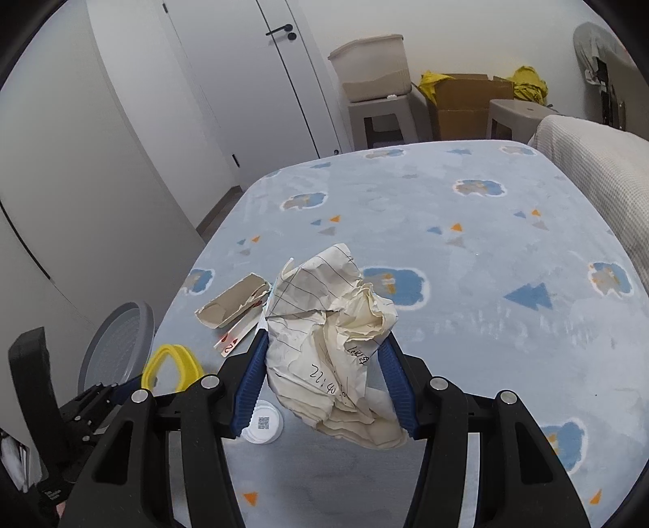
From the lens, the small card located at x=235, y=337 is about twenty-five centimetres away.
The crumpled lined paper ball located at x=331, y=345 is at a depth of ten centimetres.
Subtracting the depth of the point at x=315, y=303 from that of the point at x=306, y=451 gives five centimetres.
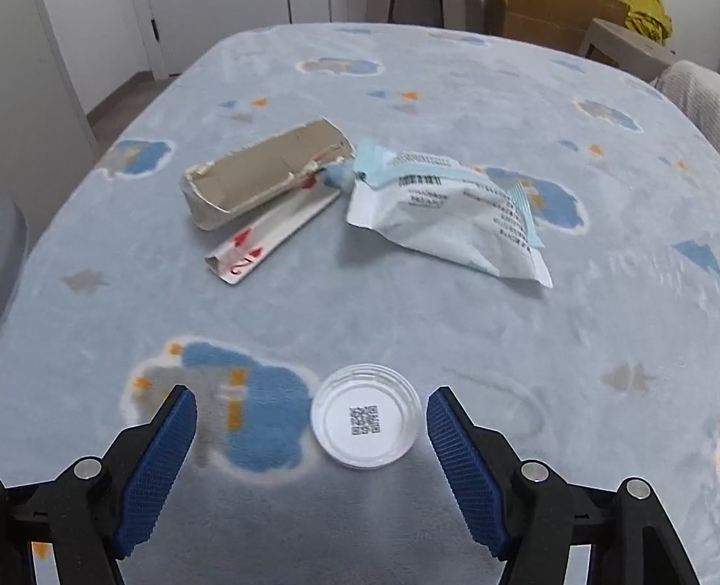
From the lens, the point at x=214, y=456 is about thirteen centimetres away.
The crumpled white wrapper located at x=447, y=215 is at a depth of eighteen centimetres.
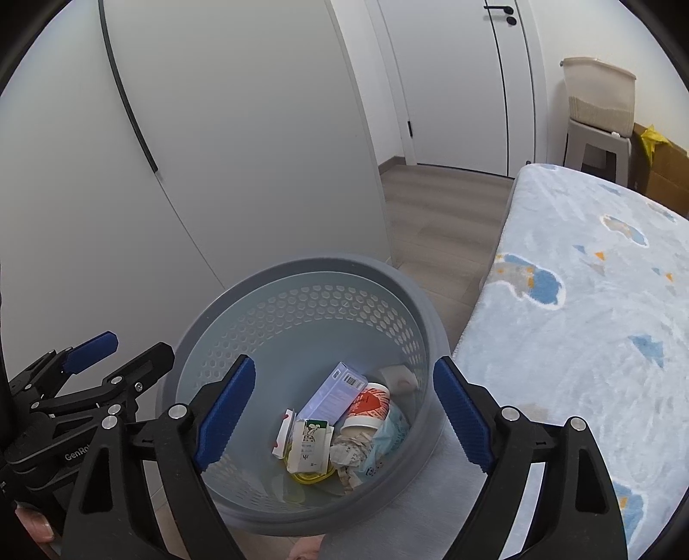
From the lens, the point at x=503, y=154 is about one hundred thirteen centimetres away.
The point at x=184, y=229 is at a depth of thirty-nine centimetres.
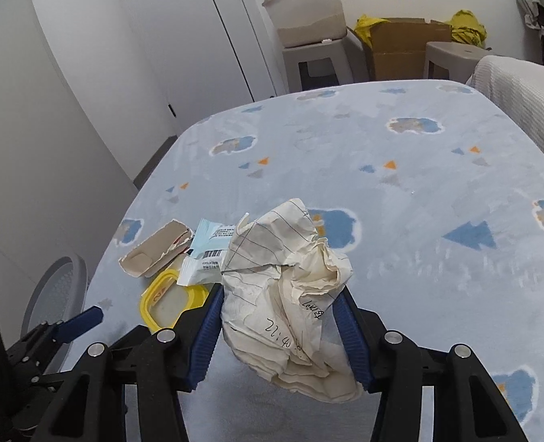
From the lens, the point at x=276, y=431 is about twelve centimetres away.
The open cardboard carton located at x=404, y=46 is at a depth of seventy-three centimetres.
